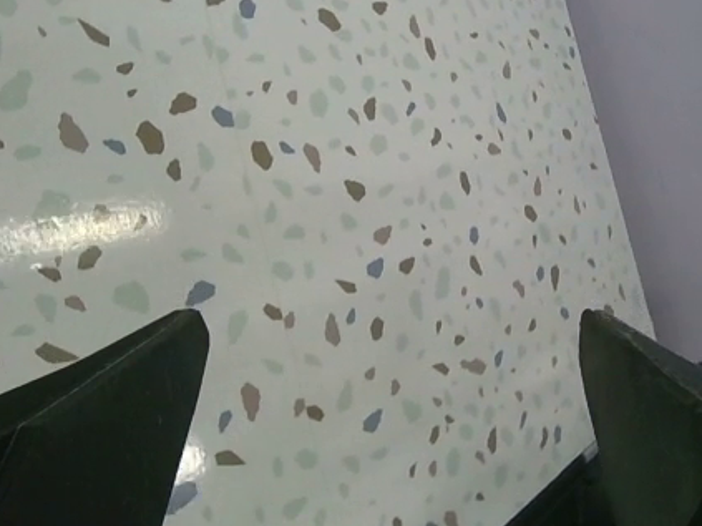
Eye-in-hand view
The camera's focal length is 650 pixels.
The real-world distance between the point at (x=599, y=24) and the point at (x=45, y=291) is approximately 0.684 m.
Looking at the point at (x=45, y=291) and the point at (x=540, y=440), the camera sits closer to the point at (x=45, y=291).
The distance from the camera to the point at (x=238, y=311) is 0.379 m.
